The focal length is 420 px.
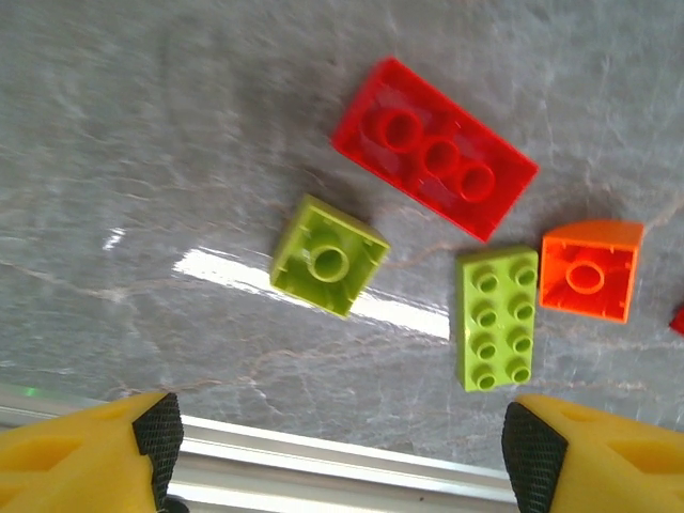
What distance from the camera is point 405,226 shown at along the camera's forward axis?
16.6cm

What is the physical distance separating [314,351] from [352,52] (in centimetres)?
11.7

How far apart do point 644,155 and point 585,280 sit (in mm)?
58

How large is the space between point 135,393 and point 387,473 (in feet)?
0.422

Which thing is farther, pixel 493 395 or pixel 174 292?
pixel 493 395

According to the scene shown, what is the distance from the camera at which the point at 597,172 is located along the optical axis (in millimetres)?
170

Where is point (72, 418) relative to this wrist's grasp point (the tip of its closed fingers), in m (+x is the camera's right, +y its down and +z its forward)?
(-0.049, -0.006, -0.018)

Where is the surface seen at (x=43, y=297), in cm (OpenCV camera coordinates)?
(-11.1, 1.5, 15.7)

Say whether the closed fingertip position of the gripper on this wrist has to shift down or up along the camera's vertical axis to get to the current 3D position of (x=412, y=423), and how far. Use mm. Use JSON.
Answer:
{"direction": "down", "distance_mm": 46}

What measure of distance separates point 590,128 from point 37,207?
0.207 metres

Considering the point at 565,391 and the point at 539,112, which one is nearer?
the point at 539,112

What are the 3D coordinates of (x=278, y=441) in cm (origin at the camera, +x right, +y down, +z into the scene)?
(-2.7, 8.7, 19.7)

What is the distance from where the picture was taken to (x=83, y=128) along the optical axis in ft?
0.455

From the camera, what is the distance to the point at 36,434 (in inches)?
2.73

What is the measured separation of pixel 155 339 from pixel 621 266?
183 mm

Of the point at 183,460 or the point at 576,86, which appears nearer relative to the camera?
the point at 576,86

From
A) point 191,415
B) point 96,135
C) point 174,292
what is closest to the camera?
point 96,135

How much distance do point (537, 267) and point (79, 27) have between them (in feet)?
0.597

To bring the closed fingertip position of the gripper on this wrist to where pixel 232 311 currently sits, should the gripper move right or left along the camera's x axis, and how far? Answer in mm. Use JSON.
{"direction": "left", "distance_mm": 43}

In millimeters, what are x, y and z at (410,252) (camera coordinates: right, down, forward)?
(30, -2, 171)

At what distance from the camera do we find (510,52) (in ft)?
0.486

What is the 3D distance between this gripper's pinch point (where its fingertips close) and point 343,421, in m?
0.112

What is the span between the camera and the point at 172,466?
0.294 ft

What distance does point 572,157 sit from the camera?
16.6cm

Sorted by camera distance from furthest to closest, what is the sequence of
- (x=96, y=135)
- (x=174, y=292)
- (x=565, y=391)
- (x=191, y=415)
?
(x=565, y=391) > (x=191, y=415) > (x=174, y=292) > (x=96, y=135)

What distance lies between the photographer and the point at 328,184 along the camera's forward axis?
156mm

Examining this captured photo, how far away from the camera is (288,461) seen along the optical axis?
0.659ft
